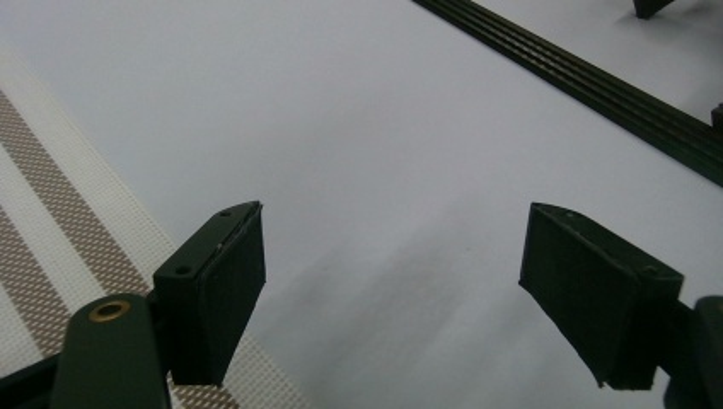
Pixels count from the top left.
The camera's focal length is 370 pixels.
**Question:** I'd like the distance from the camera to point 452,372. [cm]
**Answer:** Approx. 11.2 centimetres.

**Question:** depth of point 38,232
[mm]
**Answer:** Approx. 132 millimetres.

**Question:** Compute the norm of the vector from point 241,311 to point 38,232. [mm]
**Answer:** Approx. 104 millimetres.

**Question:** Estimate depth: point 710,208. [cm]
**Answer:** Approx. 14.1 centimetres.

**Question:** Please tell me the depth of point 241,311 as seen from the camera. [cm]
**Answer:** Approx. 8.1 centimetres.

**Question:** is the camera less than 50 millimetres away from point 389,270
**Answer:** No.

